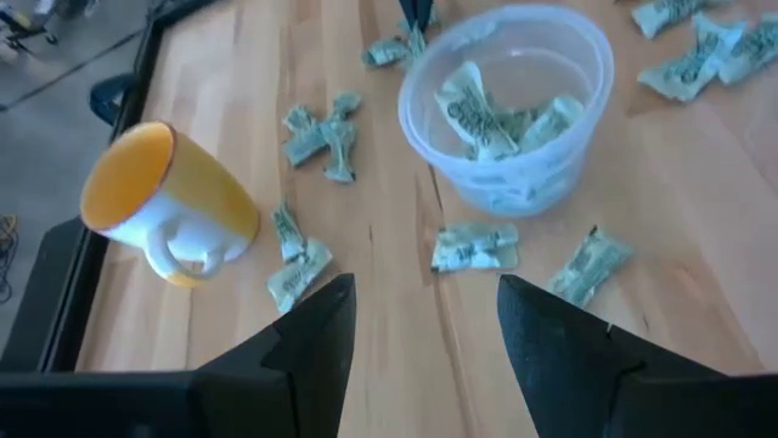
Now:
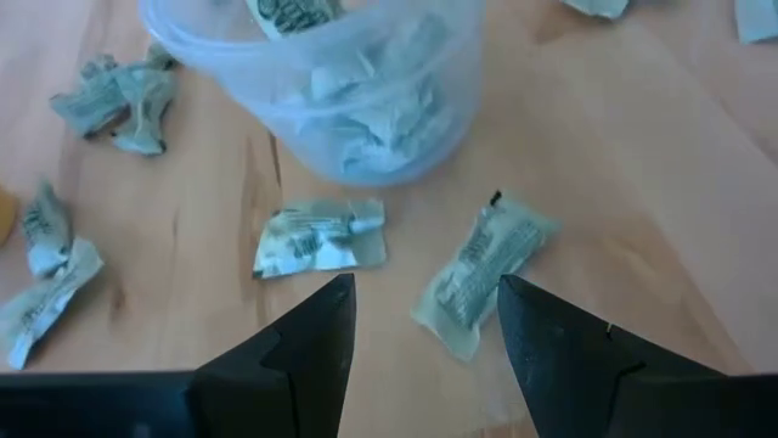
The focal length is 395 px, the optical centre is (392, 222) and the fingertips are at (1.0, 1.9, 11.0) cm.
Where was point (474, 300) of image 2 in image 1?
[578, 293]
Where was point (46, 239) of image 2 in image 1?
[293, 237]
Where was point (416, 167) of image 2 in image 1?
[539, 206]
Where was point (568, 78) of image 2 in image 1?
[649, 146]
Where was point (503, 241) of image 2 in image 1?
[598, 259]
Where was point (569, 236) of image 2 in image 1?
[642, 259]
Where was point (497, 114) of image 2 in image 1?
[597, 170]
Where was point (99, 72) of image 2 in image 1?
[303, 121]
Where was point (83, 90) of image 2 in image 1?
[299, 137]
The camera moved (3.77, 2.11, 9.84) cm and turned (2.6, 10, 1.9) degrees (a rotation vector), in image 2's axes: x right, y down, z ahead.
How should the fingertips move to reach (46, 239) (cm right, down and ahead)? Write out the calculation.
Same point in image 1: (293, 237)
Lens distortion: small
Without the rotation = (293, 237) rotated by (-2.6, -10, -1.9) degrees = (216, 261)
Disparity in x = 216 − 46 = 170 px
Pixels from centre = 216 − 392 = -176 px
Depth = (focal length × move right − pixels from centre × move ahead) ÷ disparity = (395 × 3.77 − (-176) × 9.84) ÷ 170 = (1489.15 − (-1731.84)) ÷ 170 = 3220.99 ÷ 170 = 18.9 cm
Right of the camera ≈ -16.8 cm
Down from the camera ≈ 0.8 cm
From the fingertips = (right, down, depth) − fingertips = (-16.8, 0.8, 18.9) − (1.0, 1.9, 11.0) = (-17.8, -1.1, 7.9) cm
Is that point where the fingertips would close? no
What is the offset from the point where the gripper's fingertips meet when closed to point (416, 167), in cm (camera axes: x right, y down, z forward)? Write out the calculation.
Same point in image 1: (539, 206)
Lens distortion: small
Without the rotation = (539, 206) rotated by (-2.6, -10, -1.9) degrees = (464, 221)
Disparity in y = 221 − 167 = 54 px
Pixels from centre = 221 − 222 = -1 px
Depth = (focal length × move down − pixels from centre × move ahead) ÷ disparity = (395 × 2.11 − (-1) × 9.84) ÷ 54 = (833.45 − (-9.84)) ÷ 54 = 843.29 ÷ 54 = 15.6 cm
Right of the camera = (x − centre x) × depth ÷ focal length = (416 − 392) × 15.6 ÷ 395 = 0.9 cm
Down from the camera = (y − centre y) × depth ÷ focal length = (167 − 222) × 15.6 ÷ 395 = -2.2 cm
From the fingertips = (right, down, depth) − fingertips = (0.9, -2.2, 15.6) − (1.0, 1.9, 11.0) = (-0.1, -4.1, 4.6) cm
Is that point where the fingertips would close? no
